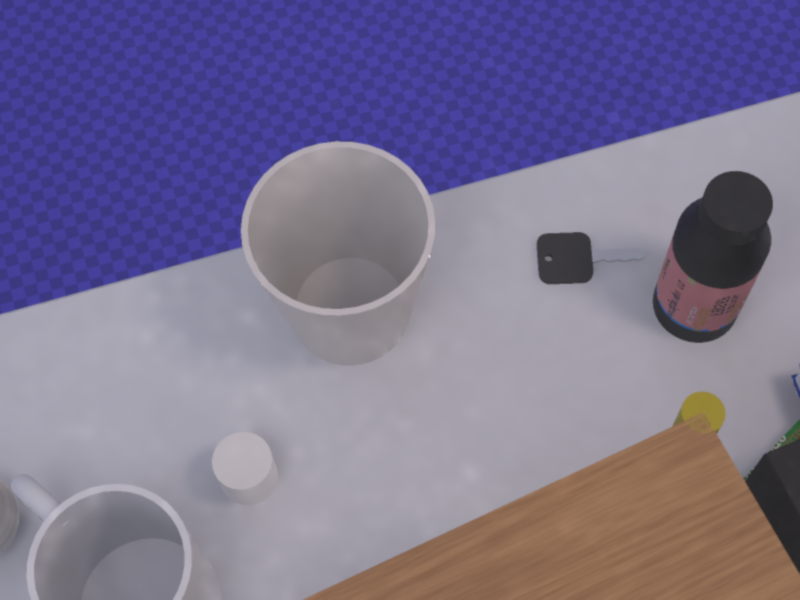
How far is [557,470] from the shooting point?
0.671 metres

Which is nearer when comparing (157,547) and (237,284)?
(157,547)

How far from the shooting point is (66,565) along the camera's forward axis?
617mm

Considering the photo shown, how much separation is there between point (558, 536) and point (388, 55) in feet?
3.707

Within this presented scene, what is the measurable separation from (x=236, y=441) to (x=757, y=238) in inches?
10.04

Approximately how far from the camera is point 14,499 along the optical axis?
64.8cm

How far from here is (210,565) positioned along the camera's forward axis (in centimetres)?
64.2

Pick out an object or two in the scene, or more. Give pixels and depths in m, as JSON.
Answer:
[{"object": "cup", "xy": [340, 247], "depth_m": 0.707}, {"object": "key", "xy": [575, 257], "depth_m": 0.713}]

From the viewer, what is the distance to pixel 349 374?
694 mm

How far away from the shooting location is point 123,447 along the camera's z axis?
0.682m

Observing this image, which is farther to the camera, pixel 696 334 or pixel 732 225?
pixel 696 334

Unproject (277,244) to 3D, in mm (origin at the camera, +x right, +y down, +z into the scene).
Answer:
(-59, -27, 666)

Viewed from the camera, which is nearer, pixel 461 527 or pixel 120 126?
pixel 461 527

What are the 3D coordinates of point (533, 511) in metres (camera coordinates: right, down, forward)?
(0.042, 0.067, 0.440)

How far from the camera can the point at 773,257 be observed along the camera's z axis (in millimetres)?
714

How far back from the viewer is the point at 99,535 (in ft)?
2.068

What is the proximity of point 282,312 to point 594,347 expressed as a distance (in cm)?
16.2

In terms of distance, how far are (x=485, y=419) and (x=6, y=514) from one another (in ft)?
0.754
